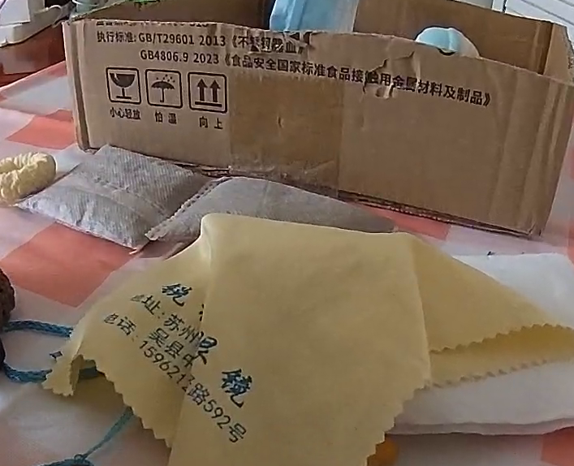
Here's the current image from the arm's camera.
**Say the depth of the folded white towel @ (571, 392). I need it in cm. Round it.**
Roughly 16 cm

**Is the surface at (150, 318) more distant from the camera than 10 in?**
No

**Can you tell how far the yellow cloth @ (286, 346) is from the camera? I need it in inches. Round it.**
Roughly 6 in

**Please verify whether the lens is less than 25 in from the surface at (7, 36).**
No

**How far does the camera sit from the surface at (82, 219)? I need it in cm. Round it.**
Roughly 25 cm

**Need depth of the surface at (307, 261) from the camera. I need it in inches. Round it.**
Roughly 7 in

